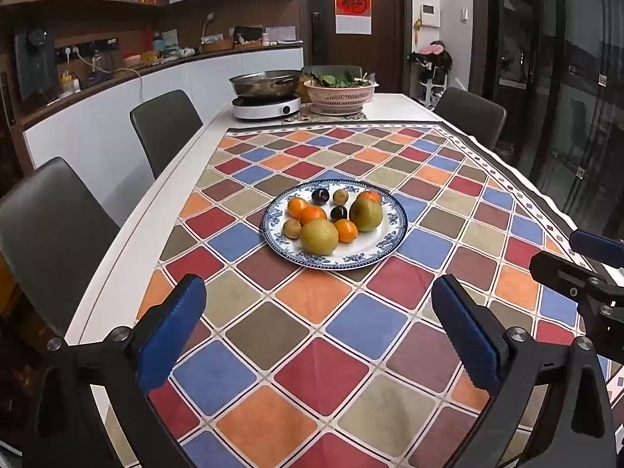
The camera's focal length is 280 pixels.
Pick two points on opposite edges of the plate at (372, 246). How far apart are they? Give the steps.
Actual size: about 21.8 cm
Edges: (260, 224), (407, 224)
Apparent size = 407 - 260 = 147 px
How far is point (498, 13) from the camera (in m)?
1.347
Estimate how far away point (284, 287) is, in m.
0.320
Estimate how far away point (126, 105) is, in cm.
102.6
